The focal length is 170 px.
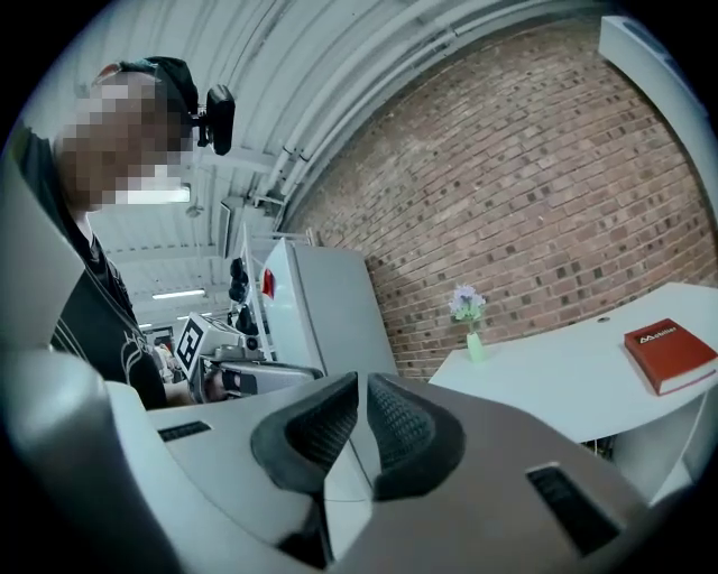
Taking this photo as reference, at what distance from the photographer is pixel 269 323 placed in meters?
1.035

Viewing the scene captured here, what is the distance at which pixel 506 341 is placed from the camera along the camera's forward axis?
26.79 inches

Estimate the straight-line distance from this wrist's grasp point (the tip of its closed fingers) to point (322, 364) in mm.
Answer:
725

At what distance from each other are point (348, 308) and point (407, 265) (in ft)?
1.524

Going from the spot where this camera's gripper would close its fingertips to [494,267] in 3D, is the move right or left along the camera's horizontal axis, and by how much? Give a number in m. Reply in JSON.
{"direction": "right", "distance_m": 0.677}

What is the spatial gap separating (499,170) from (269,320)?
1.597 meters

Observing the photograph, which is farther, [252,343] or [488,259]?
[488,259]

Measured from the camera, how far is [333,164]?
1.460m

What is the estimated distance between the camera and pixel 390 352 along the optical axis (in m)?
1.103

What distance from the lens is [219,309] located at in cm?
401.3

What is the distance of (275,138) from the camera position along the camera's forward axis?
1352 millimetres

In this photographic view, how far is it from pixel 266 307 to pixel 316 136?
4.814 feet

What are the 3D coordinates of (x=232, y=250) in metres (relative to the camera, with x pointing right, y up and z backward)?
(-2.154, 0.602, -2.447)

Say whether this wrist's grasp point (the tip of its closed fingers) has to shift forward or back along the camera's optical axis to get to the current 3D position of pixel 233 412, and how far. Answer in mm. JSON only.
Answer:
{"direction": "back", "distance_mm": 54}

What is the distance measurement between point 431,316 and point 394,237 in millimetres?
567

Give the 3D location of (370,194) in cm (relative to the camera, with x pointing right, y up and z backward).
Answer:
(8.3, 69.7, -119.4)

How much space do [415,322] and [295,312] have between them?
2.381 ft

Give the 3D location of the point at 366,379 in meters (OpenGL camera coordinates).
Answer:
(0.036, -0.528, -0.883)

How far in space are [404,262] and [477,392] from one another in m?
0.812

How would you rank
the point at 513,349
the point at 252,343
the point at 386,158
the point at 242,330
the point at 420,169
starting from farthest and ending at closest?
the point at 242,330
the point at 386,158
the point at 420,169
the point at 513,349
the point at 252,343

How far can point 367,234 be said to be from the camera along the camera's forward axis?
1.255m

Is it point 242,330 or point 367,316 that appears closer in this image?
point 367,316

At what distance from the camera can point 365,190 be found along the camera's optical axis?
1.230 meters

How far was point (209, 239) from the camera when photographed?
7.634ft

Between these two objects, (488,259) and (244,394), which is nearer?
(244,394)

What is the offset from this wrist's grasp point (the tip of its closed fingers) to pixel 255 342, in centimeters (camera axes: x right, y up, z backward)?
(-14.6, -3.0, -11.1)

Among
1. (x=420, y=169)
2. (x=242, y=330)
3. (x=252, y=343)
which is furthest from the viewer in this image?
(x=242, y=330)
